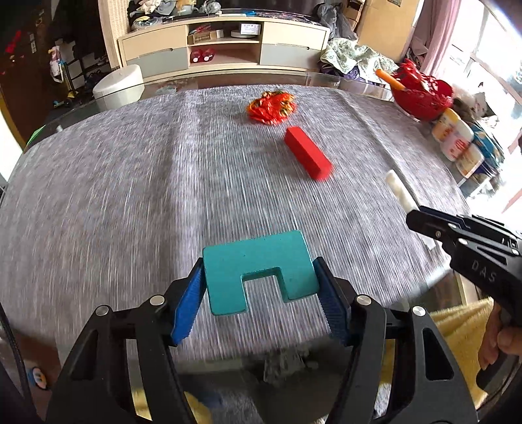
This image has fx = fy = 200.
Measure how far the white stool located at <119, 85> and the TV cabinet located at <225, 49> are from each other. Round it. Reply in plain English. Answer: Straight line: 92 cm.
To pick up the red block located at <307, 153>, how wide is it across? Round it. Reply in plain English. Answer: 3 cm or so.
Distance of the white stool from the lens? Round it. Reply in plain English. Answer: Depth: 71 cm.
The teal U-shaped block located at <259, 271> is how far from the camera? Round it. Reply in plain English. Answer: Estimated at 10 cm.
